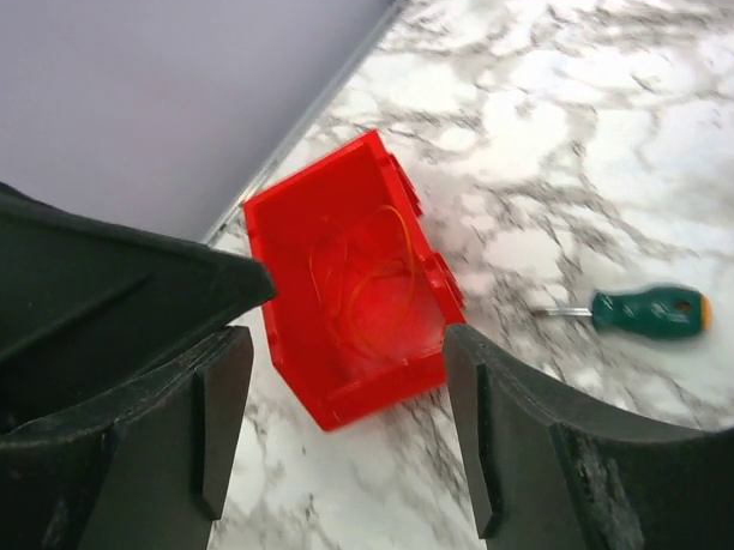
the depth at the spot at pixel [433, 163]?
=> 40.8cm
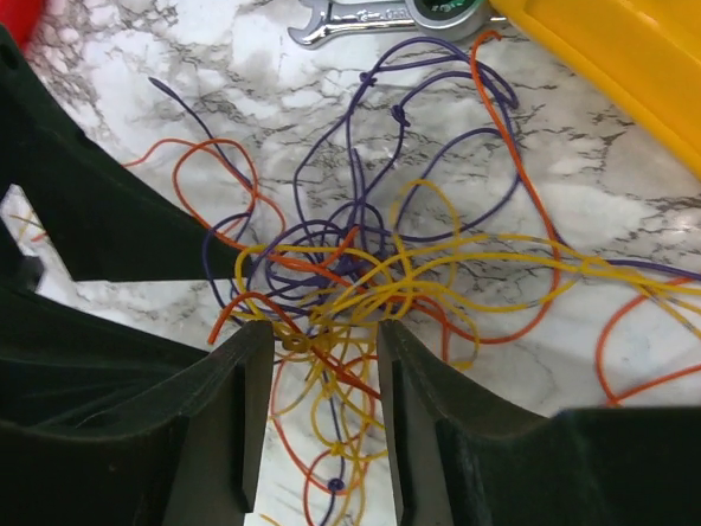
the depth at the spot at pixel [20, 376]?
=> 13.0cm
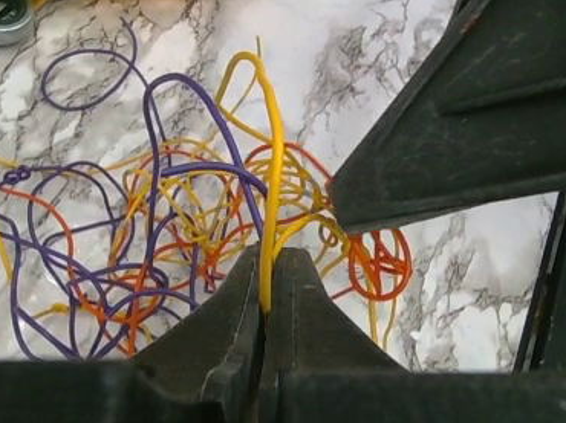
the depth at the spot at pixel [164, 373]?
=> 7.5cm
